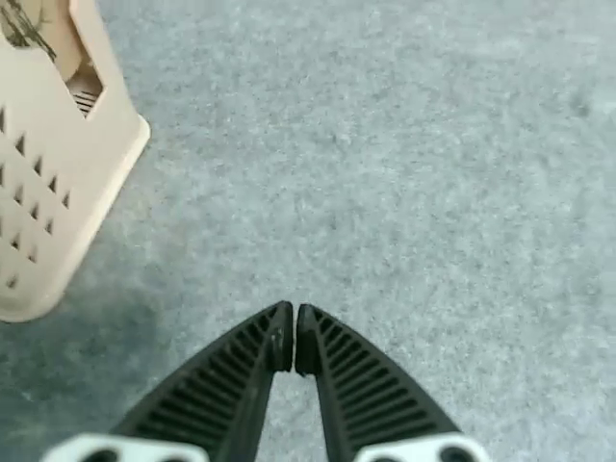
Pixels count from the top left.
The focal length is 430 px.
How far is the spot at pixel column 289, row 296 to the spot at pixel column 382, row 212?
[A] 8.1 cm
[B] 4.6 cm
A
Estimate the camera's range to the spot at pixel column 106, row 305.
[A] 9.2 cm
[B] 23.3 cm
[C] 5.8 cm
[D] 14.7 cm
B
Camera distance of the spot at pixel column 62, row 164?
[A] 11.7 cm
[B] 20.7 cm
B
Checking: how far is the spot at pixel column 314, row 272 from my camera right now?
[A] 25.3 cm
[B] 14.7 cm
A
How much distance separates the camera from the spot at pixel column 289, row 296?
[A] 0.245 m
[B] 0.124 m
A
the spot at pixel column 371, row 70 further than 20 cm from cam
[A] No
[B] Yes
B
